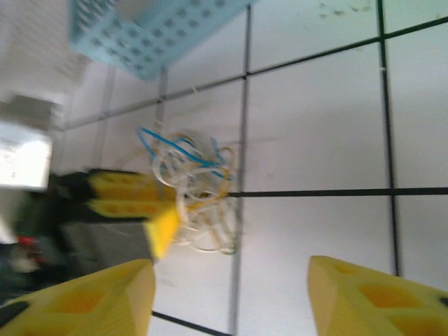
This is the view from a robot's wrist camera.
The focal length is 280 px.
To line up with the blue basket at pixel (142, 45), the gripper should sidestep left.
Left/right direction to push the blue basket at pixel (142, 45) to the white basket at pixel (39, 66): left.
